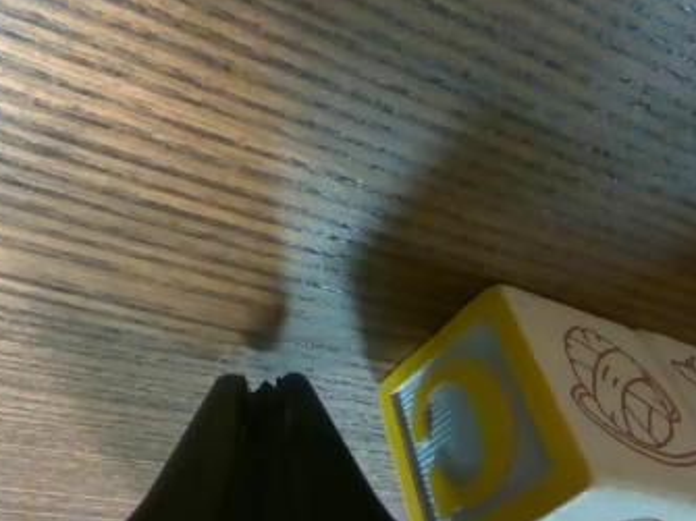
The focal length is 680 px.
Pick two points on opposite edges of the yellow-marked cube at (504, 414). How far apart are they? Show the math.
True span ~ 4.2 cm
Edge pixels: (385, 414), (686, 414)
Apparent span = 686 - 385 = 301 px
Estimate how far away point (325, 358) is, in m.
0.106
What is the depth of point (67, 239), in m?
0.084
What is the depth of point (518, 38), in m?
0.073
